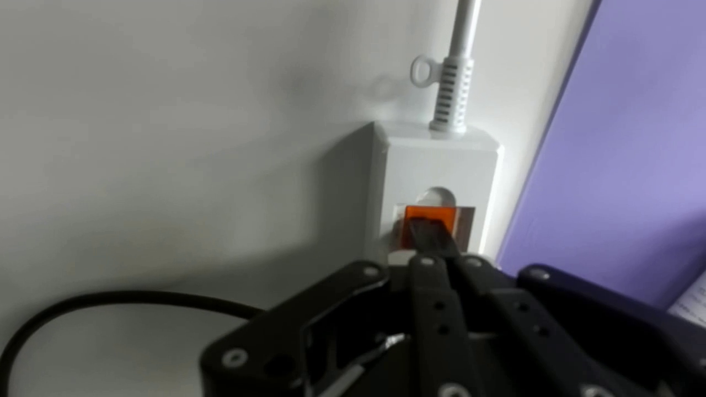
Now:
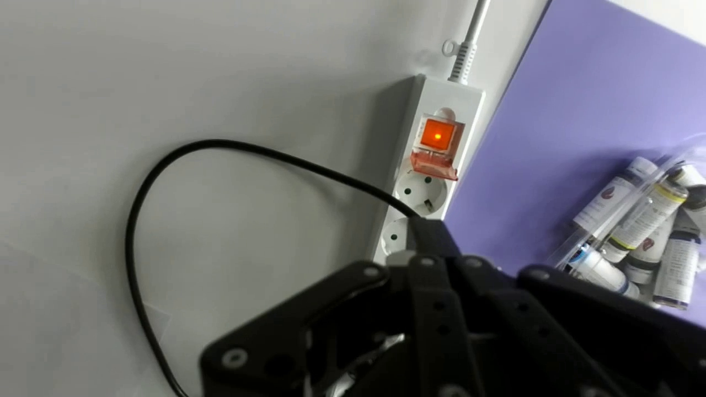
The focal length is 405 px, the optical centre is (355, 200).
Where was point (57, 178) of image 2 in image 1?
out of view
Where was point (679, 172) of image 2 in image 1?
out of view
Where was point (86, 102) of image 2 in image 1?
out of view
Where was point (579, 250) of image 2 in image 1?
hidden
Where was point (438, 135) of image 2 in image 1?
hidden
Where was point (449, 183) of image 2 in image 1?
hidden
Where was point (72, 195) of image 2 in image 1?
out of view
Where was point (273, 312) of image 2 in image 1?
on the gripper
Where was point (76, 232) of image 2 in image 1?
out of view
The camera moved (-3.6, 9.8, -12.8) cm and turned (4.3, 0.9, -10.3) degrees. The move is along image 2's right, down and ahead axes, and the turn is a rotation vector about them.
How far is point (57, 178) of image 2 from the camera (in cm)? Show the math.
In image 1: out of view, so can't triangulate
Estimated depth: about 35.5 cm
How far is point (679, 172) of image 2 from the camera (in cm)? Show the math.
In image 1: out of view, so can't triangulate
Estimated depth: about 32.5 cm
